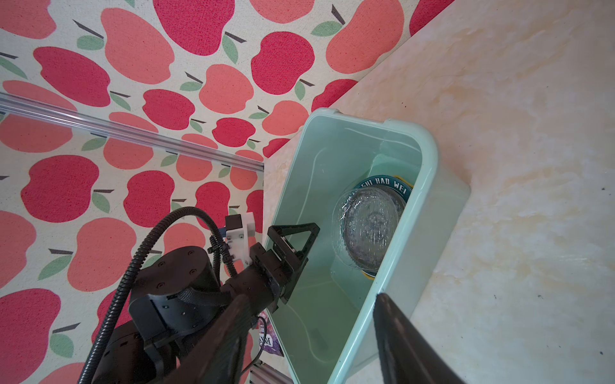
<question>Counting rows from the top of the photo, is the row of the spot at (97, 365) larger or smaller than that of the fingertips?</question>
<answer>Larger.</answer>
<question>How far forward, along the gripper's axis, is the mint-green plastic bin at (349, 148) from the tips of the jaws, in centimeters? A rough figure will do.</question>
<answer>~37 centimeters.</answer>
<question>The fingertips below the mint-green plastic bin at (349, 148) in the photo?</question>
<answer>Yes.</answer>
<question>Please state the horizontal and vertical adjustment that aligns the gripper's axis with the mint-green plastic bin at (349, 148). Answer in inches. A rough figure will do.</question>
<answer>Right by 3 inches and down by 2 inches.</answer>
